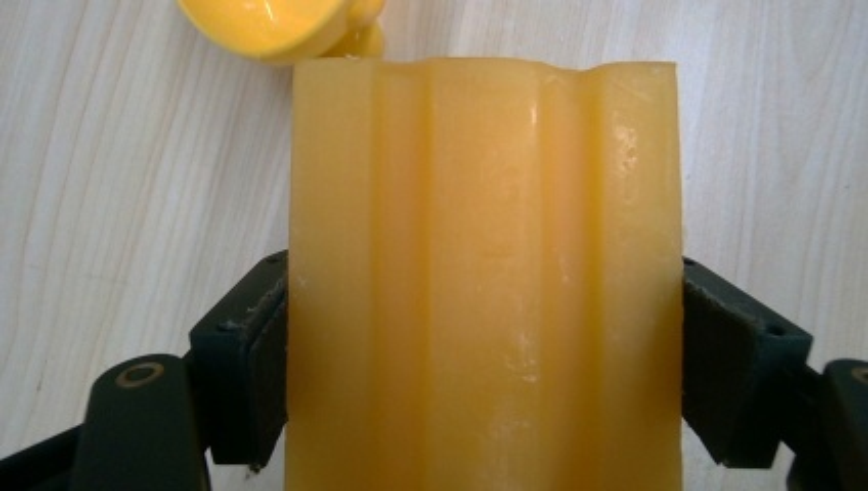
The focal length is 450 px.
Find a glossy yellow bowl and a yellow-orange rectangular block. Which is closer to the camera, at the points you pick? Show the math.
Glossy yellow bowl: at (279, 31), depth ≈ 12.4 cm
Yellow-orange rectangular block: at (484, 369), depth ≈ 7.3 cm
Compare the depths: 7.3 < 12.4
Closer: yellow-orange rectangular block
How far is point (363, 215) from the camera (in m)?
0.075
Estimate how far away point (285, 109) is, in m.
0.184
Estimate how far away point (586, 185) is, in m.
0.076
